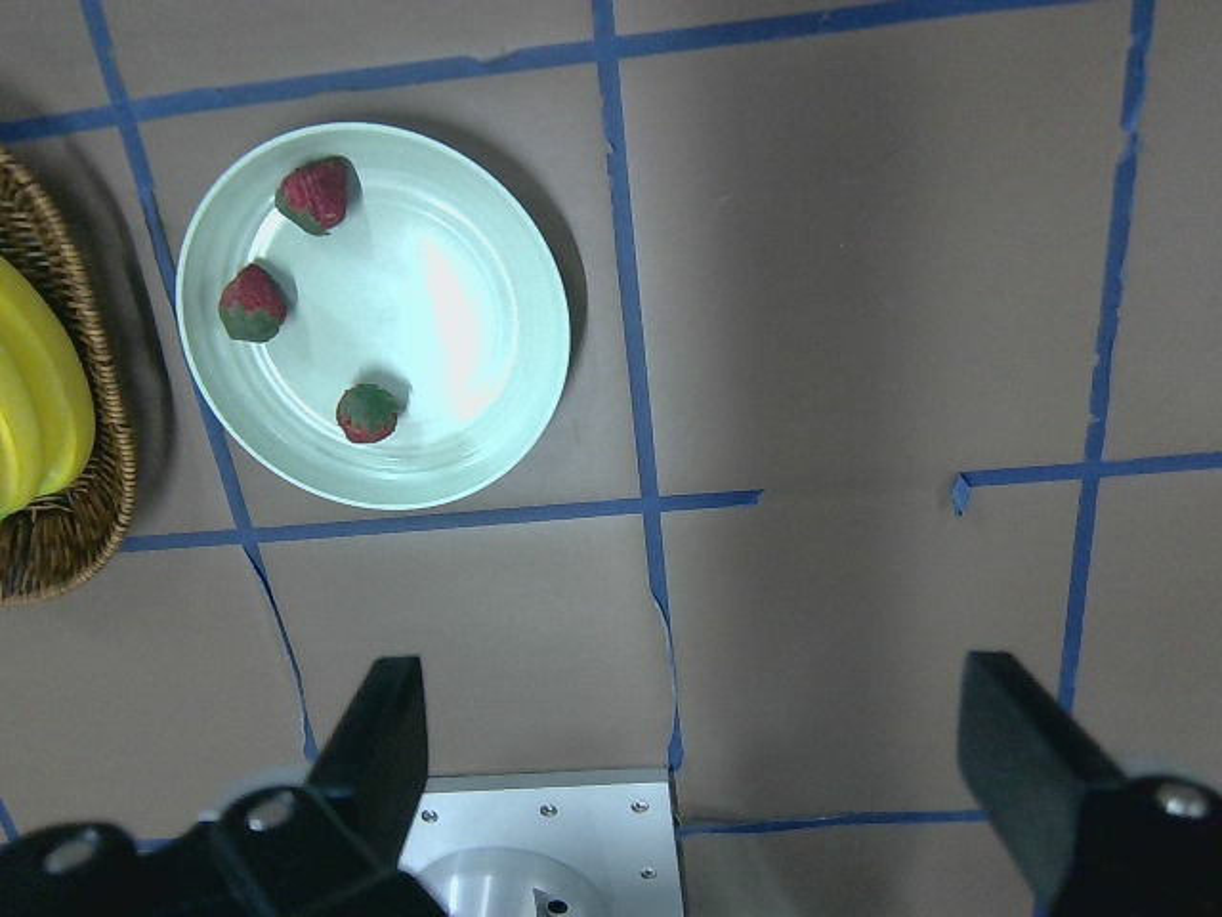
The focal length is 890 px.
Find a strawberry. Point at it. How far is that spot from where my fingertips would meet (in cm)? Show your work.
Where the fingertips would meet: pixel (689, 672), depth ≈ 15.9 cm
Strawberry: pixel (312, 195), depth ≈ 41.2 cm
Forward = object depth − fingertip depth = 41.2 − 15.9 = 25.3 cm
Right of the fingertips ≈ -15.6 cm
Down from the fingertips ≈ -15.9 cm
Straight-line distance = √(forward² + right² + down²) = √(25.3² + (-15.6)² + (-15.9)²) = 33.7 cm
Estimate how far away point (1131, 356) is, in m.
0.452
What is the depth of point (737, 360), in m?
0.464
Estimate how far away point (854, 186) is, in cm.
42.7
